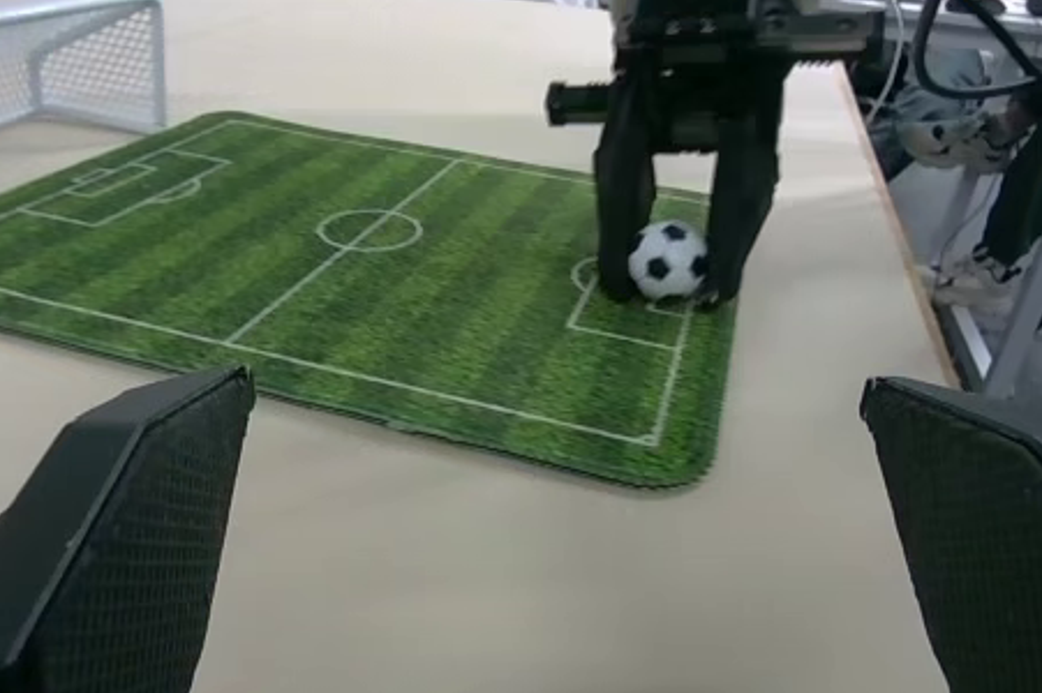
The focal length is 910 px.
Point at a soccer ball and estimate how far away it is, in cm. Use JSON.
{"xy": [668, 250], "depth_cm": 25.4}
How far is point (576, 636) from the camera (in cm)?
14.6
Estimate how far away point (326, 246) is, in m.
0.275
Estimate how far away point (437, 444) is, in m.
0.191
